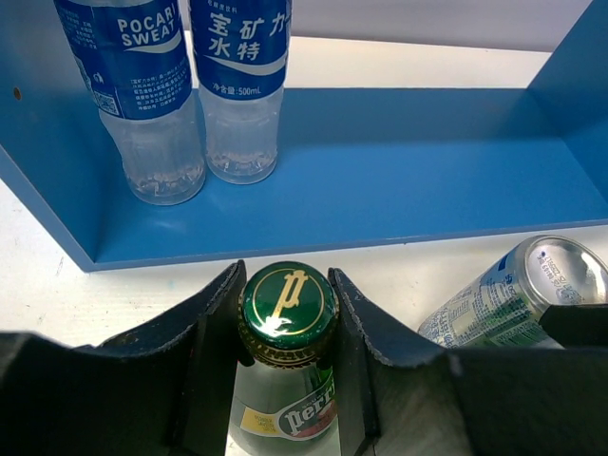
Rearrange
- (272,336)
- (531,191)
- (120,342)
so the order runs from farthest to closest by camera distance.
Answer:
1. (531,191)
2. (272,336)
3. (120,342)

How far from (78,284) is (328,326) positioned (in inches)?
9.97

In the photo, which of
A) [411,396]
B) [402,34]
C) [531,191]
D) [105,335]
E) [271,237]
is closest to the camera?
[411,396]

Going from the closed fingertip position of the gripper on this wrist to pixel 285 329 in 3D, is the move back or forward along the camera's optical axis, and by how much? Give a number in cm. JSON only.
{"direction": "back", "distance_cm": 5.2}

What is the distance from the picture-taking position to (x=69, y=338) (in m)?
0.259

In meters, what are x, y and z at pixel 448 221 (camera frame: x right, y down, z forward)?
(0.136, -0.008, 0.345)

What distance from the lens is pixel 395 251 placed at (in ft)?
1.086

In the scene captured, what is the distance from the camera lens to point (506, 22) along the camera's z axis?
50.2 centimetres

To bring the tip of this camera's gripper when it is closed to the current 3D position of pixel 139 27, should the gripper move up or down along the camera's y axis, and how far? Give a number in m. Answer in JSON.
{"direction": "up", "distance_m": 0.122}

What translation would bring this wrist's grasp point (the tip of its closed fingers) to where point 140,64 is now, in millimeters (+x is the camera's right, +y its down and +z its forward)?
(-84, -110, 54)

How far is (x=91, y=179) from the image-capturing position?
0.281 meters

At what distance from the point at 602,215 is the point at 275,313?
418 mm

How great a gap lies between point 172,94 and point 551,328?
9.53 inches

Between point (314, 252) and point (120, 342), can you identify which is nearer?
point (120, 342)

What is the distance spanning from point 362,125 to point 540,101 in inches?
9.46

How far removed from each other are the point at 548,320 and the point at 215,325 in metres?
0.156

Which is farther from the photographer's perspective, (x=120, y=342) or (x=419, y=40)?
(x=419, y=40)

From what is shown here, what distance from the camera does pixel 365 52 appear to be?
1.548 ft

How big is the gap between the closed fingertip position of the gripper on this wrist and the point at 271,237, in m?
0.165

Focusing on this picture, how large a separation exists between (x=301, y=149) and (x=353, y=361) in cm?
31.1

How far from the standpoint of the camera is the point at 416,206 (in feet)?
1.146

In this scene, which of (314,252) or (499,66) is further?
(499,66)

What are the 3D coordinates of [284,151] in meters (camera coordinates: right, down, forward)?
(-0.018, -0.077, 0.362)

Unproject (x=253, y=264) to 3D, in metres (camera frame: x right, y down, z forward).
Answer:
(-0.041, 0.028, 0.306)

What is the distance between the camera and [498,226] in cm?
35.1

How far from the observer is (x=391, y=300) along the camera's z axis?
1.003ft

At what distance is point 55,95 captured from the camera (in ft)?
0.747
